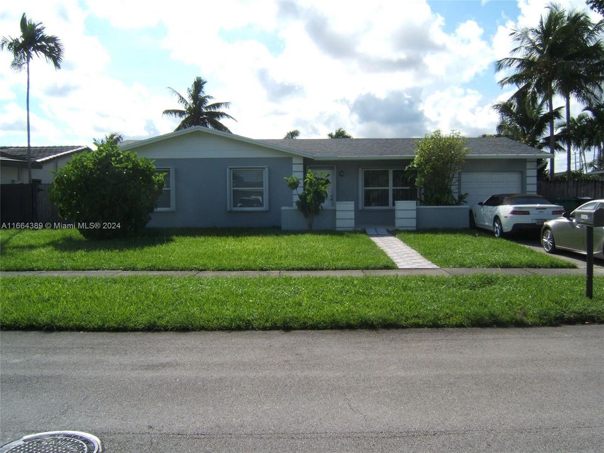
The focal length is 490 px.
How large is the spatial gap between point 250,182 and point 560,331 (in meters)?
12.7

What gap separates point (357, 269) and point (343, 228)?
6098 millimetres

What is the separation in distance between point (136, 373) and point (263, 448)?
197 centimetres

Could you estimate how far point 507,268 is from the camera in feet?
33.3

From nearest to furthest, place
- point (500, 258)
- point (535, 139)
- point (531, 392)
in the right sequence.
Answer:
point (531, 392)
point (500, 258)
point (535, 139)

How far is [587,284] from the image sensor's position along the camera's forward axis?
24.2ft

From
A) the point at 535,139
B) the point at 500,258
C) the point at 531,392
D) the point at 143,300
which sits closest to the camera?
the point at 531,392

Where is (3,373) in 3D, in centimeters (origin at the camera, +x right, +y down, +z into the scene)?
(-297, 146, 486)

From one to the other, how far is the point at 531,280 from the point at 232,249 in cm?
675

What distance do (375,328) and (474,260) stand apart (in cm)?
515

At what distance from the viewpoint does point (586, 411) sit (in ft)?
12.9

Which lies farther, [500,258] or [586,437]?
[500,258]

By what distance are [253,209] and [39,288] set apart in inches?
385

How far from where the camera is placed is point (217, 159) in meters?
17.2

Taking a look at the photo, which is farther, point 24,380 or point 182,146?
point 182,146

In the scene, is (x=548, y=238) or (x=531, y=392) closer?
(x=531, y=392)

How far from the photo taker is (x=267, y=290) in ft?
25.7

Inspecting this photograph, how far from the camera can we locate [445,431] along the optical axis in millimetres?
3623

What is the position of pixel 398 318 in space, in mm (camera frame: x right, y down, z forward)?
(1273, 1206, 6445)

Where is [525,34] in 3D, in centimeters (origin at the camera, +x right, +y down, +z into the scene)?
(1217, -1046, 2661)

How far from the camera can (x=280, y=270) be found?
9.95 meters

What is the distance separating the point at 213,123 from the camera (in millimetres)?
40250

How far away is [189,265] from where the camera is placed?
33.7 ft
